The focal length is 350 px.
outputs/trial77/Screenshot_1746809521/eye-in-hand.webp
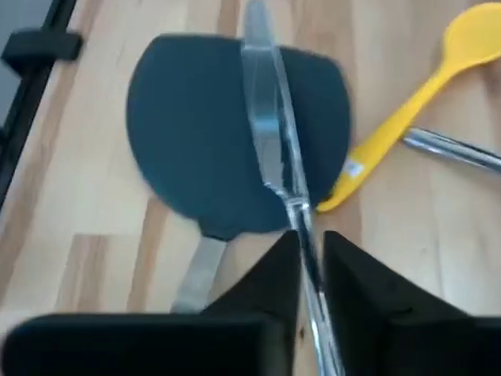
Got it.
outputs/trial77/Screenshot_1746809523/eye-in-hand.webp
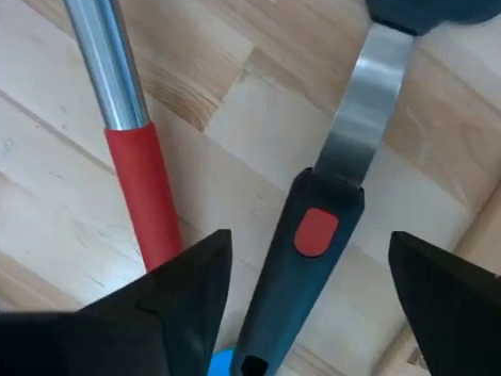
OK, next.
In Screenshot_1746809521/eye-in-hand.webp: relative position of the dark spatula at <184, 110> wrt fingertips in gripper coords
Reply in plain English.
6.3 centimetres left, 2.8 centimetres up and 9.7 centimetres forward from the fingertips.
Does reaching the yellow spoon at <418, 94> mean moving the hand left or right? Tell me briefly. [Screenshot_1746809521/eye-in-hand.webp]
Right, that's it.
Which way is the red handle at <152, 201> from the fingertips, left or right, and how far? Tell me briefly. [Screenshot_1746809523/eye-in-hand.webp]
About 6.4 centimetres left, I think.
